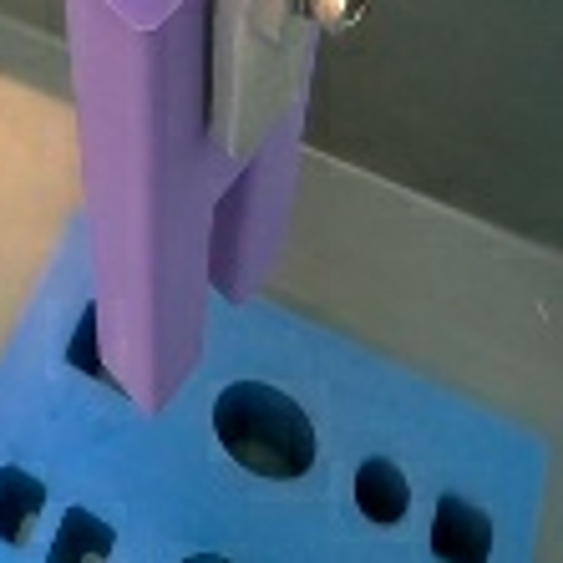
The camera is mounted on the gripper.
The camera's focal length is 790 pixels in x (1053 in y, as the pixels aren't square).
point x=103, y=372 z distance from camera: 38.0 centimeters.
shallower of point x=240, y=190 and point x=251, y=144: Point x=251, y=144.
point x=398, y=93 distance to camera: 43.4 centimeters.
